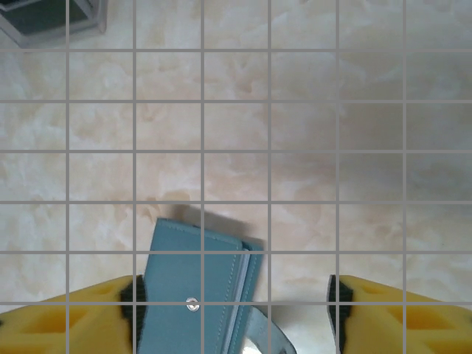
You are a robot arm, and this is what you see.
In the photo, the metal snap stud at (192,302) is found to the left of the gripper.
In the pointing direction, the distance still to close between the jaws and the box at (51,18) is 23.9 cm.
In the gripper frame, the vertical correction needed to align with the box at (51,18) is 9.2 cm up.
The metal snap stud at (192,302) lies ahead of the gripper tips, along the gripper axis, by 7.3 cm.
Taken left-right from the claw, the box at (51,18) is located 17.2 cm left.
